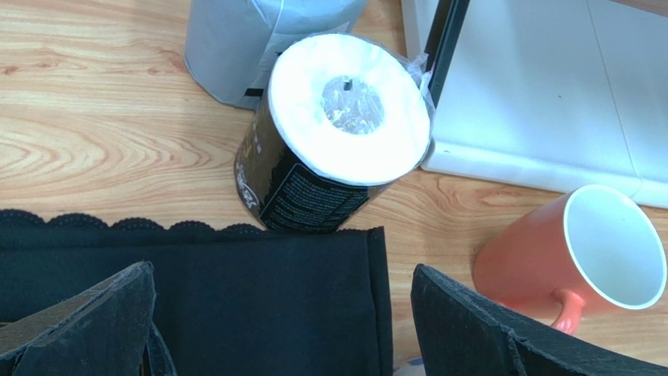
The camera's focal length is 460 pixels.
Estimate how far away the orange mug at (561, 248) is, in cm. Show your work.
Actual span ≈ 7.3 cm
Opposite edges: (542, 206), (590, 313)
Apparent span = √((590 − 542)² + (313 − 206)²) = 117 px
Depth = focal length × actual span / apparent span = 460 × 7.3 / 117 = 28.7 cm
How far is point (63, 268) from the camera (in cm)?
27.1
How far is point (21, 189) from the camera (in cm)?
29.1
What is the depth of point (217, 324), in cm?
28.9
